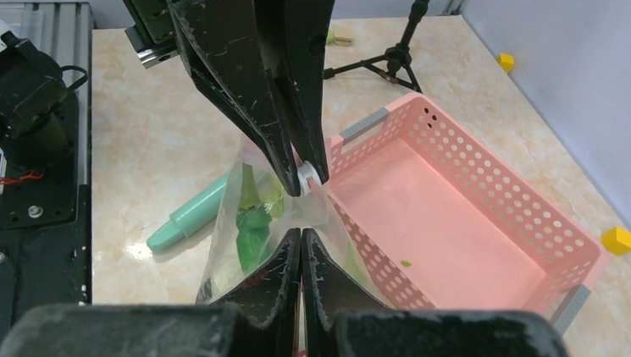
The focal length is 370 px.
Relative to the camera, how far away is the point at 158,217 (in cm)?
42.3

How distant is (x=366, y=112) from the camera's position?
57.5 centimetres

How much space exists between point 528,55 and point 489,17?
0.13 meters

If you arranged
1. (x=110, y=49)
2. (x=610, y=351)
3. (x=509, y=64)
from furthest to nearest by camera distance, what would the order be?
(x=509, y=64), (x=110, y=49), (x=610, y=351)

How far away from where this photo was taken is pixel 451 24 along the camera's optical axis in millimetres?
761

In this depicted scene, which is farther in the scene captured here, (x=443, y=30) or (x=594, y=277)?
(x=443, y=30)

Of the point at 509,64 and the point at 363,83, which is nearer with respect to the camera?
the point at 363,83

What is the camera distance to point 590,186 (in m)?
0.57

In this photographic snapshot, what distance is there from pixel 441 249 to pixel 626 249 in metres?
0.26

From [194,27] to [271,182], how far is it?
0.13 meters

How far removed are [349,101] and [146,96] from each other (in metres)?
0.30

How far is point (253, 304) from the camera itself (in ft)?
0.25

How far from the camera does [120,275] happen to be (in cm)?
38.0

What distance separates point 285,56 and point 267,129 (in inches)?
1.26

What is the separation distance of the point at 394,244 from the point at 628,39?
1.523ft

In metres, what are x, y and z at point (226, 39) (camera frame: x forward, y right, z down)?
(0.109, -0.026, -0.041)

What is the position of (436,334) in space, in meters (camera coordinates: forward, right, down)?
(0.032, 0.011, 0.014)

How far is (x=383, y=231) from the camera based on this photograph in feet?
1.51

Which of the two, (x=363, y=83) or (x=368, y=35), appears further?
(x=368, y=35)

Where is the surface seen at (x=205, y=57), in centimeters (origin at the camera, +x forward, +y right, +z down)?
(11.2, -3.4, -3.7)

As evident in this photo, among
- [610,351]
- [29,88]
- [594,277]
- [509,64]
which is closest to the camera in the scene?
[29,88]

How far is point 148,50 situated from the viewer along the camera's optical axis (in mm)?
162

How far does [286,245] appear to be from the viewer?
123 mm
